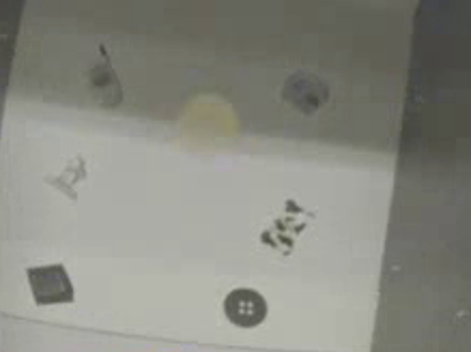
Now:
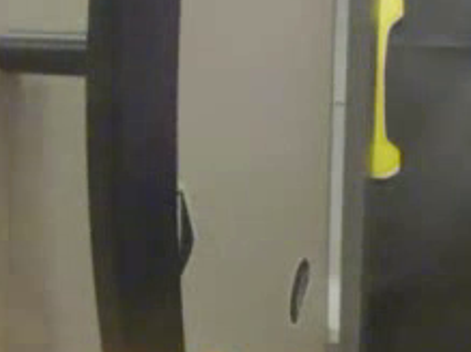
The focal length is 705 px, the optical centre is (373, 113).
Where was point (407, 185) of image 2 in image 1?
out of view
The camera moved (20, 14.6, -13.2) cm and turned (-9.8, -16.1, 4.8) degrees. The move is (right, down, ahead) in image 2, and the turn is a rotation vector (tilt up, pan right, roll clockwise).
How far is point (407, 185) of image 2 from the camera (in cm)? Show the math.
Match in image 1: out of view, so can't triangulate
Estimated depth: about 98.5 cm
